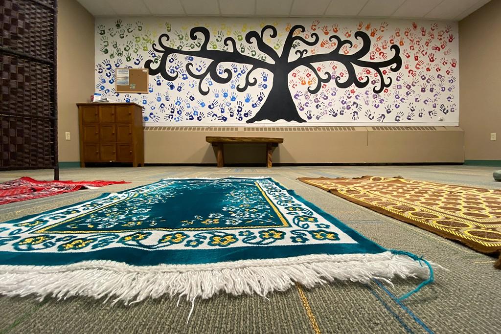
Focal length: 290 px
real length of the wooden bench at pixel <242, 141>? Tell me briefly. 1.11 meters end to end.
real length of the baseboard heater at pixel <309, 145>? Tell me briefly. 5.29 meters end to end.
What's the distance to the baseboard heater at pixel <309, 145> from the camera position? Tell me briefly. About 4.84 meters from the camera.
